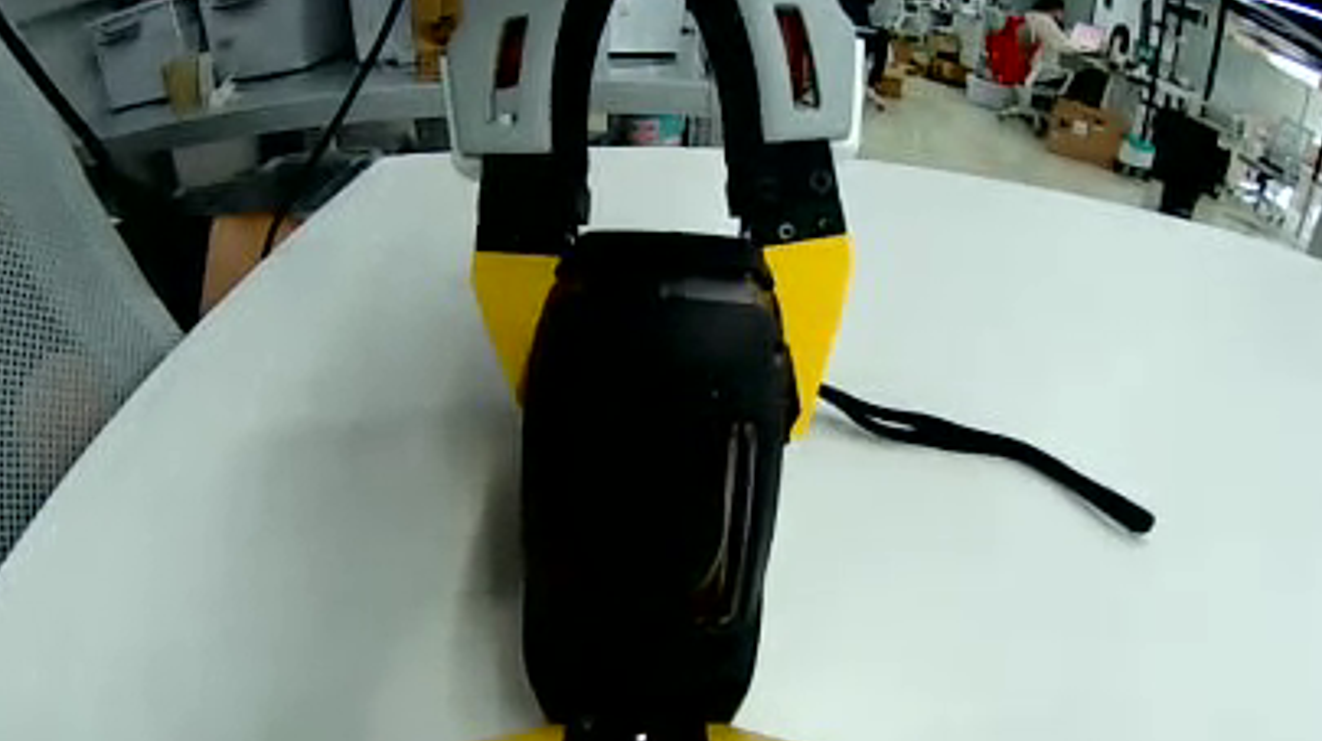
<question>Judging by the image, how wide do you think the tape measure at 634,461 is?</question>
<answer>1.6 inches</answer>
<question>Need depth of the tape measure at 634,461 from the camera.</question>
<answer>4.2 inches</answer>
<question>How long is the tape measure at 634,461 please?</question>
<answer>3.5 inches</answer>
